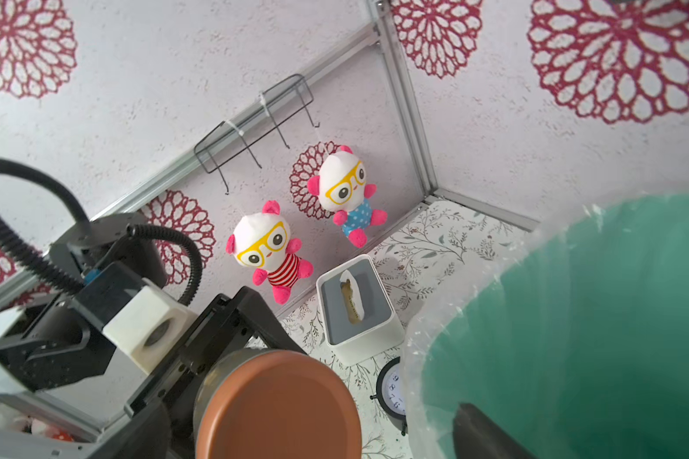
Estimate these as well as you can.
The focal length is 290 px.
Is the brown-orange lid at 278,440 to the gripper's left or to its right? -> left
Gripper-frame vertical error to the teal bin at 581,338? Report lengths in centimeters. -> down 6.1 centimeters
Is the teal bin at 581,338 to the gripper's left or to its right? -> right
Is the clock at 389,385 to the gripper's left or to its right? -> right
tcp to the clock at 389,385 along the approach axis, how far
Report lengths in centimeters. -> 23.7 centimeters
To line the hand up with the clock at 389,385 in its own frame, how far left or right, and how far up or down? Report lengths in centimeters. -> right 10.9 centimeters, down 25.5 centimeters
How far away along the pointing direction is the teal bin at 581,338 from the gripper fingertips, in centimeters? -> 10.8 centimeters
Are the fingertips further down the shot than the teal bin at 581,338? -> yes
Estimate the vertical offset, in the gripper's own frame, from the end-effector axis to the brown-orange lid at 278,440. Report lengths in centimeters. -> down 3.6 centimeters
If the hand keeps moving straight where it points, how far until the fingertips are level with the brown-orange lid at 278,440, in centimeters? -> 1.8 centimeters
